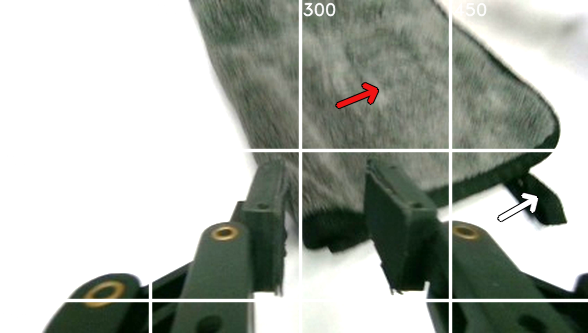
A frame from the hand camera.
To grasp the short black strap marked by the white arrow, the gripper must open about 1.7 centimeters.
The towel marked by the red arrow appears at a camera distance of 16.2 centimeters.
